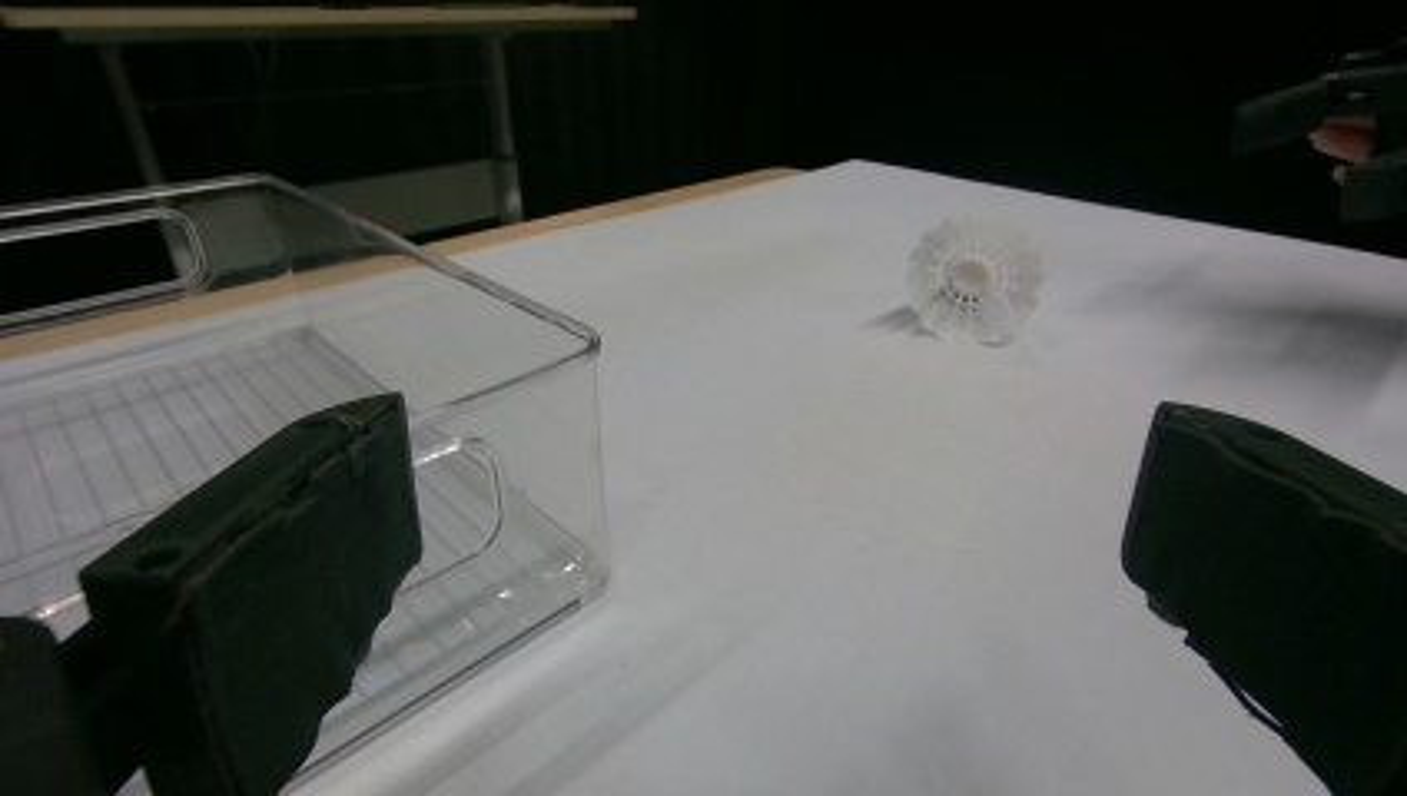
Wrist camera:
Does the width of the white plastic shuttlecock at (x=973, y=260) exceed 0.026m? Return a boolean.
true
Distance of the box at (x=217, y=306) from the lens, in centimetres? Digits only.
36.1
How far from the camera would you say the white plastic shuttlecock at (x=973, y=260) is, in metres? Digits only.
0.362
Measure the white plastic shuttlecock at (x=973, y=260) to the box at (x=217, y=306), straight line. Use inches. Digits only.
15.0
